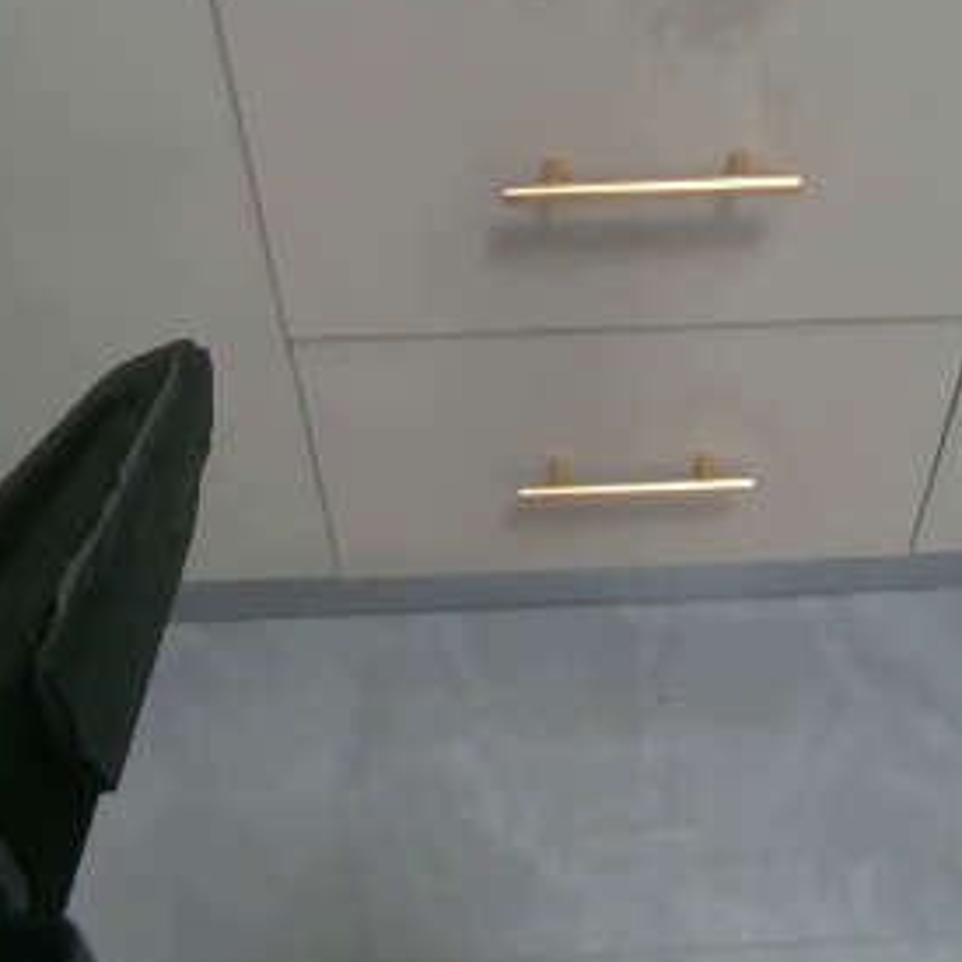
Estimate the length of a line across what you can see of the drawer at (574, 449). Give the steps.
Physical size ≈ 40.4 cm
Opposite edges: (319, 459), (938, 437)
Apparent size = sqrt((938 - 319)^2 + (459 - 437)^2) = 619 px
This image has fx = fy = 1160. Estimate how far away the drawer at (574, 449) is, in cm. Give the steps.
Depth = focal length * physical size / apparent size = 1160 * 40.4 / 619 = 75.7 cm
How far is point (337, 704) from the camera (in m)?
0.812
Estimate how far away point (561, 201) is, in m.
0.597
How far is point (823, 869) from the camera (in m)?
0.761
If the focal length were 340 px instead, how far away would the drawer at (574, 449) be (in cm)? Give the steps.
Depth = focal length * physical size / apparent size = 340 * 40.4 / 619 = 22.2 cm
